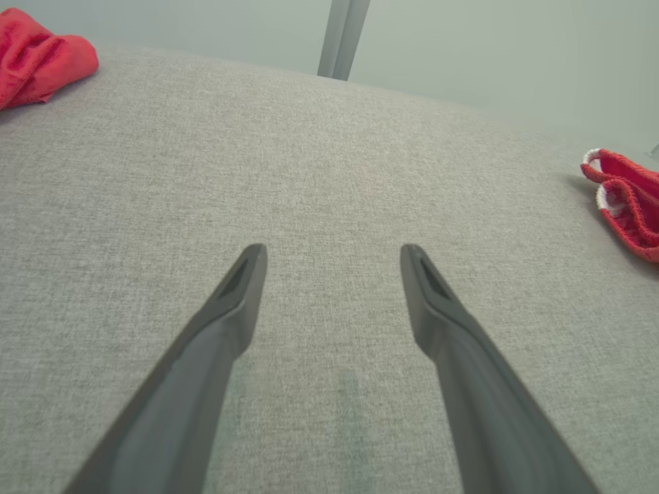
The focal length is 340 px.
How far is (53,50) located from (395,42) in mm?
592

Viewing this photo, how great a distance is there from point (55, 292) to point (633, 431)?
278 mm

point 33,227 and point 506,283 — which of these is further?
point 506,283

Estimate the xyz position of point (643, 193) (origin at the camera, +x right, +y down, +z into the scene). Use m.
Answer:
(0.253, -0.043, 0.265)

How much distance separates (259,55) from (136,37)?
0.204 meters

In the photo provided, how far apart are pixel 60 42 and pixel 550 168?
41.5cm

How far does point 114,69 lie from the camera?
0.254m

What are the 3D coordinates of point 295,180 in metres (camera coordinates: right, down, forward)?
(-0.022, -0.043, 0.213)

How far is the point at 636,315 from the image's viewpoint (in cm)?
21.7

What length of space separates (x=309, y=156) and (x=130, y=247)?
0.129 metres

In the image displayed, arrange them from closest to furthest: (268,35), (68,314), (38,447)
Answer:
(38,447) → (68,314) → (268,35)

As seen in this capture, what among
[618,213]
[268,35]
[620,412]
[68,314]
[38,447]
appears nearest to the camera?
[38,447]

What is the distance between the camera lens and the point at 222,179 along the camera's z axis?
0.645 ft

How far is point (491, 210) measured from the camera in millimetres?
246

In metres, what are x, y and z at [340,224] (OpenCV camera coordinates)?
(0.006, -0.014, 0.197)

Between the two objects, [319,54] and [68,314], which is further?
[319,54]

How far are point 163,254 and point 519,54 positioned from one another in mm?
832

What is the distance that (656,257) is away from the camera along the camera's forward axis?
9.55 inches

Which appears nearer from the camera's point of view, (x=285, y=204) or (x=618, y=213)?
(x=285, y=204)

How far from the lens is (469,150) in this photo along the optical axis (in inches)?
11.90

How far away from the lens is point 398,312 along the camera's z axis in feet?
0.555

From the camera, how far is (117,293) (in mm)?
139

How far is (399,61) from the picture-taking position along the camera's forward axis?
2.177 feet
